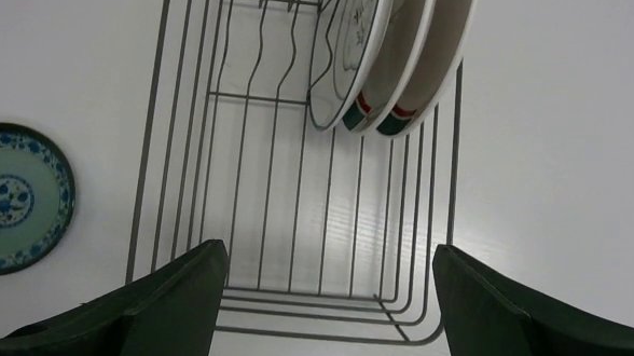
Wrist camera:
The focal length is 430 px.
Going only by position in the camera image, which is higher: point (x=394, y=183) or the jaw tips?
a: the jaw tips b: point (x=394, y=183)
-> b
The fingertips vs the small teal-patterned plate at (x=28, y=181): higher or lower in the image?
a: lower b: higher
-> a
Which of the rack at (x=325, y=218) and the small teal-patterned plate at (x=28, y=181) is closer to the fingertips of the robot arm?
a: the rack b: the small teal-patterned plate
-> a
